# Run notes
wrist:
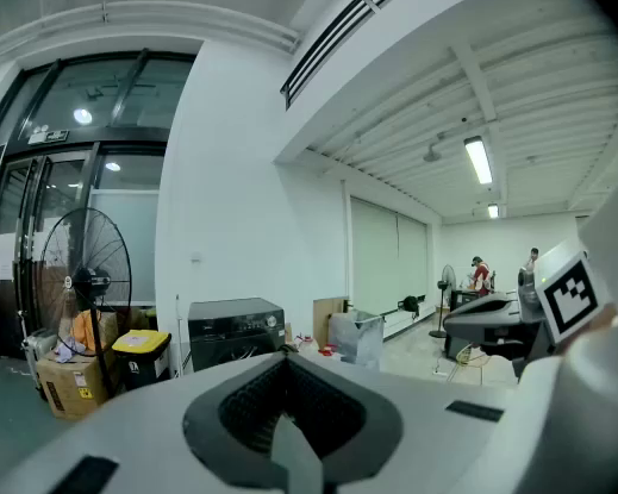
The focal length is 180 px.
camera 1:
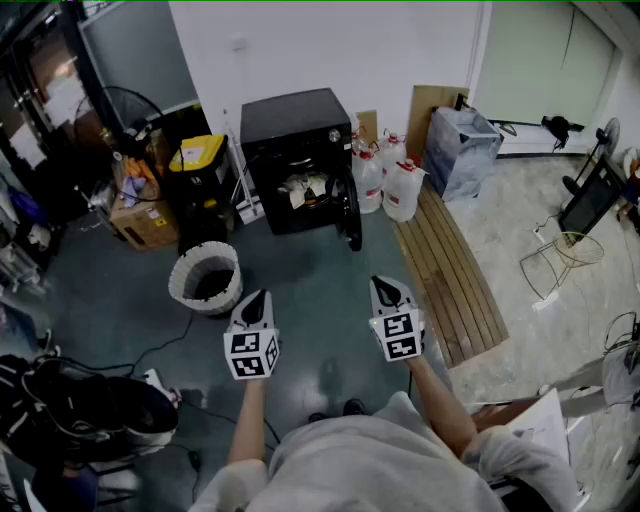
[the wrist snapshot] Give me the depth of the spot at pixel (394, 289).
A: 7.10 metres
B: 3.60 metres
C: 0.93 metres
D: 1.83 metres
B
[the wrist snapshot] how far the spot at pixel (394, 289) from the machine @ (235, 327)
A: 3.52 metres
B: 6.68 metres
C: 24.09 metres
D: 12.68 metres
A
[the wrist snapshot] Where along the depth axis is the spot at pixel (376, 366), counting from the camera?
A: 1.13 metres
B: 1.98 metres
B
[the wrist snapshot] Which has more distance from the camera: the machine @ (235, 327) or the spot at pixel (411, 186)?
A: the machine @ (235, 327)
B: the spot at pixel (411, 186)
B
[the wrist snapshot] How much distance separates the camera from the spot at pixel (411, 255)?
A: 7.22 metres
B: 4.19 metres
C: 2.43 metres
B
